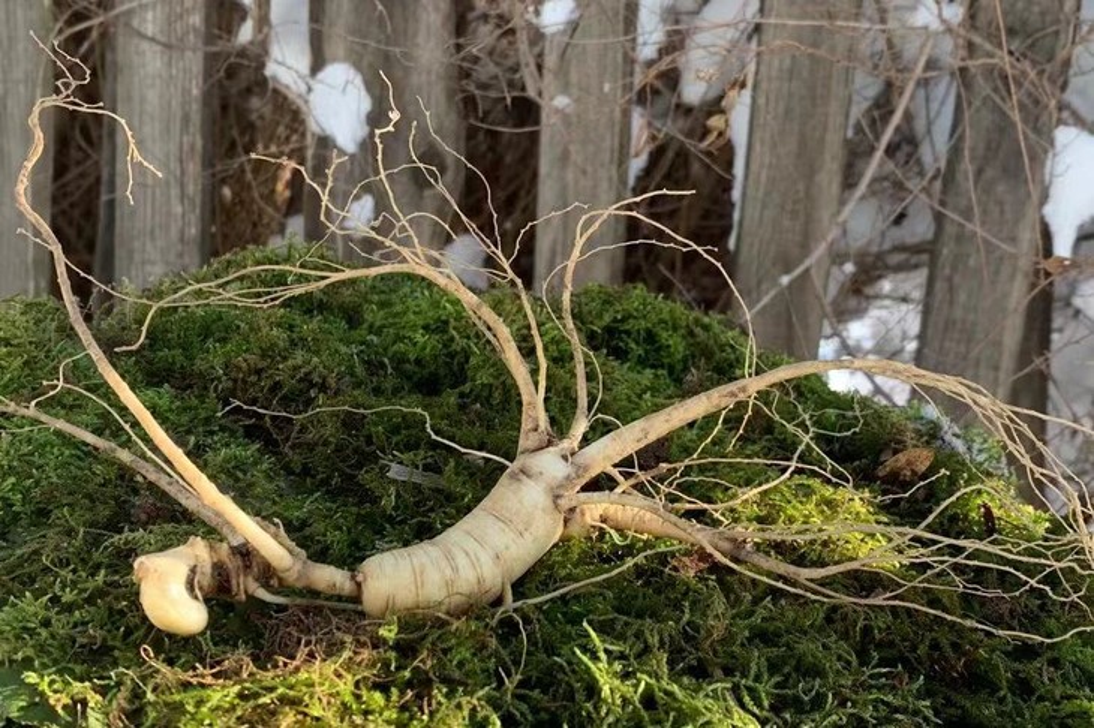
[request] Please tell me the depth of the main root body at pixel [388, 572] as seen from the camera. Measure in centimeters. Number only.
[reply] 34.9
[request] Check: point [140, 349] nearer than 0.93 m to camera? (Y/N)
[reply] Y
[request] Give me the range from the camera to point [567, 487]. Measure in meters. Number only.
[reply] 0.379
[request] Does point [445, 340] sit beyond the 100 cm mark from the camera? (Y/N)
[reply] N
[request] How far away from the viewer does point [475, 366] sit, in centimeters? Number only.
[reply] 46.2
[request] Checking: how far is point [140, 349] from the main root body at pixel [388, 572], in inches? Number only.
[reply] 6.0
